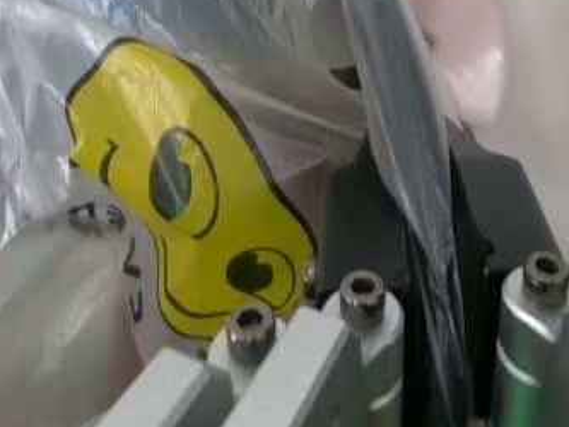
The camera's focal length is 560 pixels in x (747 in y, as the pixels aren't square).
Query: Taking the spot at (349,209) as the reference, how far behind it is the spot at (19,26) in depth?
Result: 2.4 inches.
Query: Depth estimate for the bag seen at (149,161), please.
Result: 5.7 inches.
Query: Check whether the distance from the camera to the spot at (137,48) is below 3 inches. (Y/N)
Result: N.
